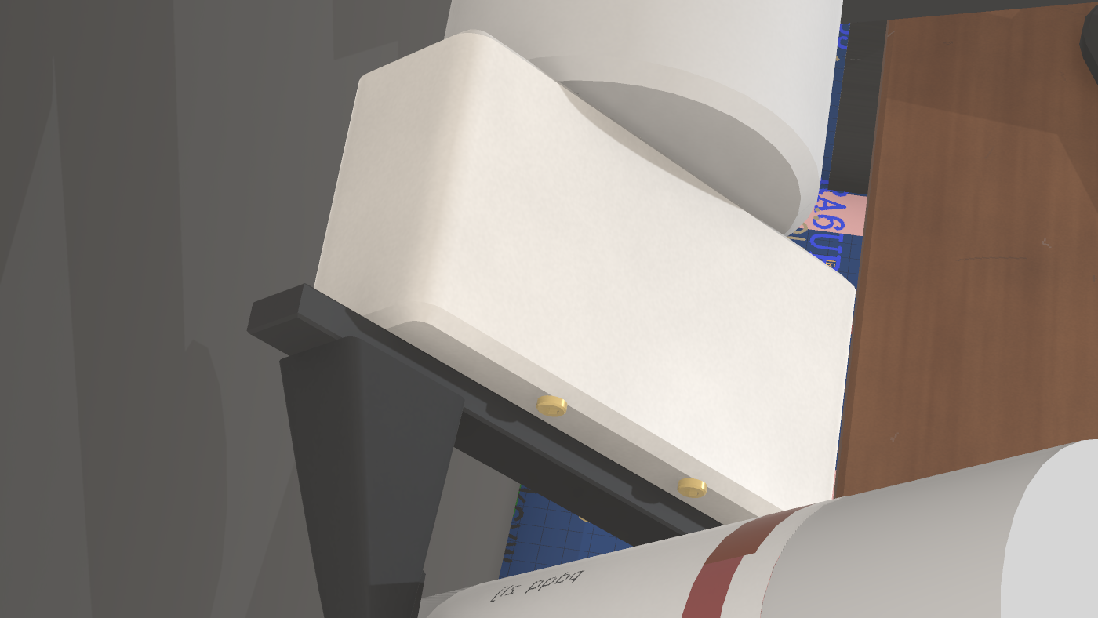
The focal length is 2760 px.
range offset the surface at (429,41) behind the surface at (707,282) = 22.4 inches
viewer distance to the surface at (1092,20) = 37.1 inches
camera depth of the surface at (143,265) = 25.2 inches
